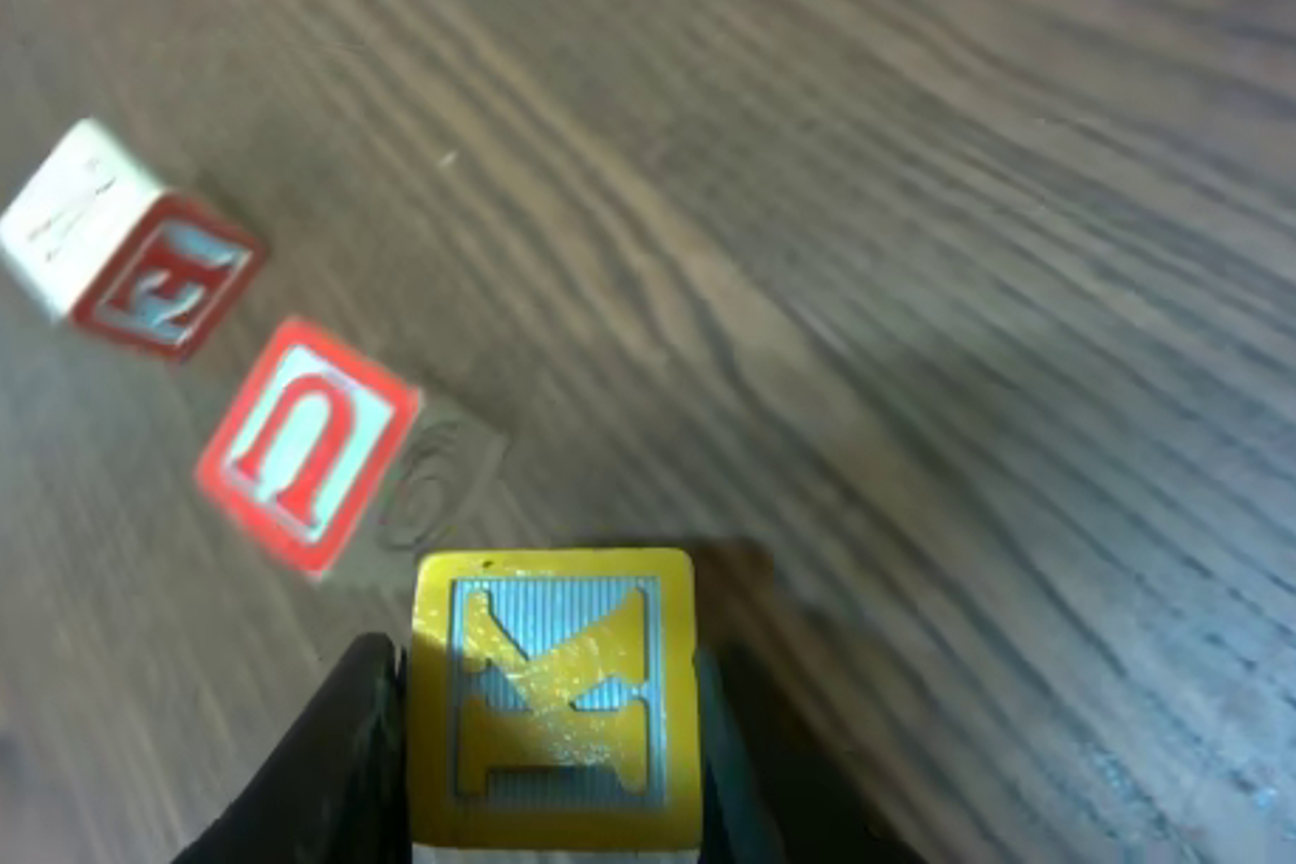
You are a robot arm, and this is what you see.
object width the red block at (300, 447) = 3.9 centimetres
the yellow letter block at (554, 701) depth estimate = 9.0 centimetres
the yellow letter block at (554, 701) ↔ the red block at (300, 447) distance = 6.0 centimetres
